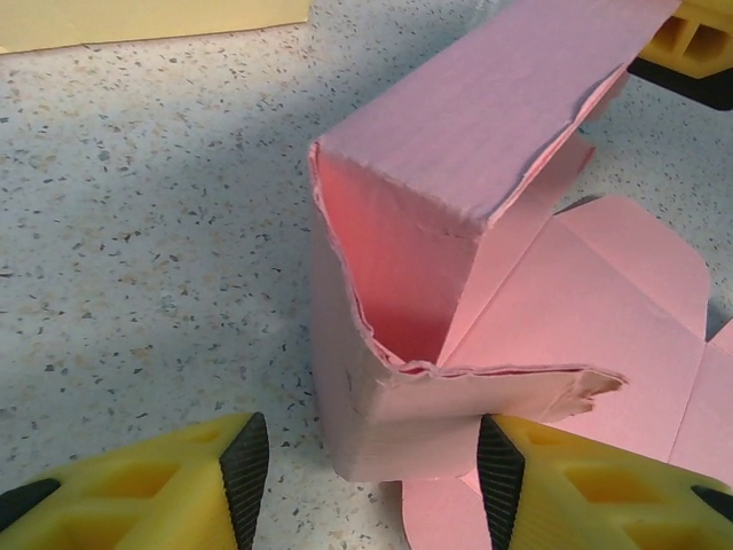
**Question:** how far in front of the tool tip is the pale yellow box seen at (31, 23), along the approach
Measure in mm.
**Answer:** 137 millimeters

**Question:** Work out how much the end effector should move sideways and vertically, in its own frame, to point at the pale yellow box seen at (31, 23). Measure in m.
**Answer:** 0.141 meters left and 0.082 meters up

